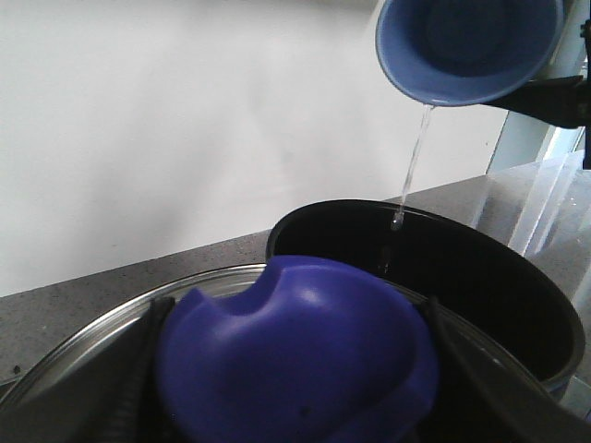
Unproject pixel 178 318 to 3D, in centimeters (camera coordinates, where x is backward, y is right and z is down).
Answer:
(-8.8, -2.3, 2.2)

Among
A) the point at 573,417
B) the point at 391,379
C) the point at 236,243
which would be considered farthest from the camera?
the point at 236,243

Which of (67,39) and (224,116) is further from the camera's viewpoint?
(224,116)

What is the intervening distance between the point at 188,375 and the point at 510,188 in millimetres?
808

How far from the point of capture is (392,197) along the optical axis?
27.00 inches

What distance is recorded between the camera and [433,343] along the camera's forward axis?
8.7 centimetres

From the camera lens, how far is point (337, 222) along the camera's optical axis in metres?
0.337

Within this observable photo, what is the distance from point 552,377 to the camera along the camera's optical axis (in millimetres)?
218

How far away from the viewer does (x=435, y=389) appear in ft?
0.264

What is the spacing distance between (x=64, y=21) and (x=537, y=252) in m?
0.589

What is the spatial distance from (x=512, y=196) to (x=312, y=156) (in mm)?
407

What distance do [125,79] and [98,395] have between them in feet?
1.123

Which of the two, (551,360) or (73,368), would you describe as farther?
(551,360)

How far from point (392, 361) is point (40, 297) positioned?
1.296 ft

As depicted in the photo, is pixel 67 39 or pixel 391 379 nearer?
pixel 391 379

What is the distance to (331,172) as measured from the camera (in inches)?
22.50

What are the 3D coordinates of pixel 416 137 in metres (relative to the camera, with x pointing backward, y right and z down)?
(-0.652, 0.171, -0.093)

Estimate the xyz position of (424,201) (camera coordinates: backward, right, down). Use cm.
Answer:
(-68.9, 19.4, -0.2)

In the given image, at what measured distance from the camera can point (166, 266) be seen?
45.7cm

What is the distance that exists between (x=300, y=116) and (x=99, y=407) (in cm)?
45.3

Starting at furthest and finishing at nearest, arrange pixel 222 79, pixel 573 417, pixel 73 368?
pixel 222 79 > pixel 73 368 > pixel 573 417

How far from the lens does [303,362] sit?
0.086 m

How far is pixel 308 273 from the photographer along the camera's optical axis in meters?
0.097
